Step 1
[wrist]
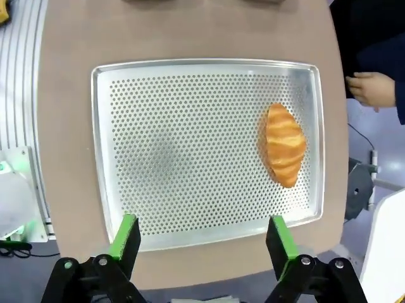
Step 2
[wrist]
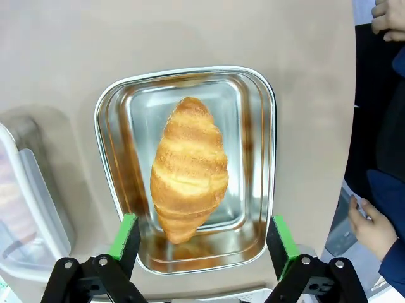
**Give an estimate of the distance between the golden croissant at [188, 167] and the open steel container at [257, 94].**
7.7 cm.

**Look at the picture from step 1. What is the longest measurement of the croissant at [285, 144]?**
13.7 cm.

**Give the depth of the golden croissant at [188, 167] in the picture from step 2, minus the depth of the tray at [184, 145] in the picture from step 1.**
-18.7 cm.

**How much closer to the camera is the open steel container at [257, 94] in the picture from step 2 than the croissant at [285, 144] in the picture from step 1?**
17.9 cm.

